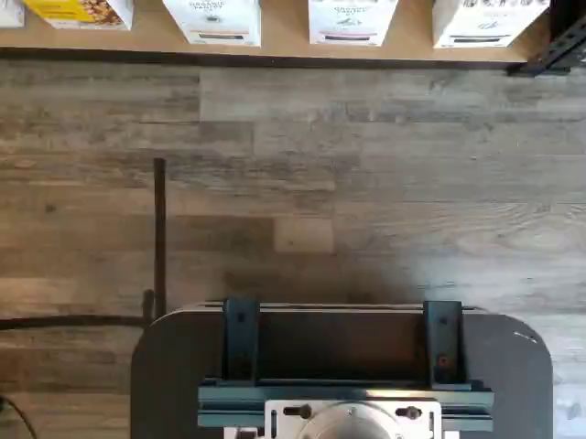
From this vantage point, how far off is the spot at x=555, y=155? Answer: Approx. 98.5 centimetres.
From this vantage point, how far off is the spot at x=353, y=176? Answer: Approx. 98.9 centimetres.
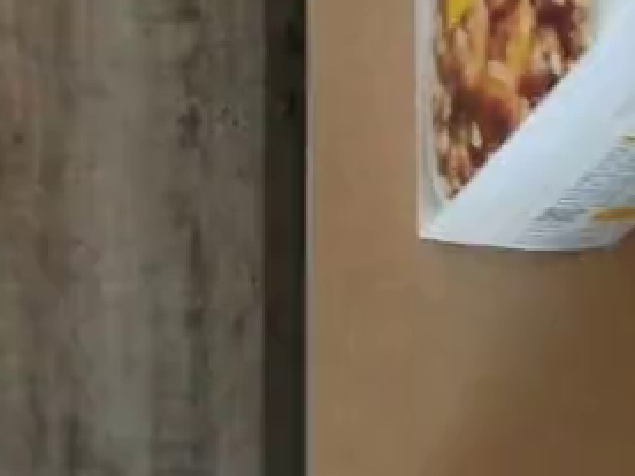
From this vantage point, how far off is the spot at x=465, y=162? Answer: Approx. 35.9 centimetres.
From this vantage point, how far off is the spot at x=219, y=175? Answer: Approx. 47.6 centimetres.
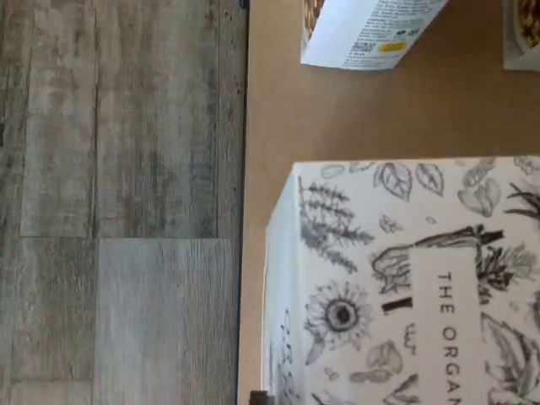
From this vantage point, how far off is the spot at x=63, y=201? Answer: Approx. 36.0 centimetres.
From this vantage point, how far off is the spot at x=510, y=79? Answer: Approx. 31.5 centimetres.
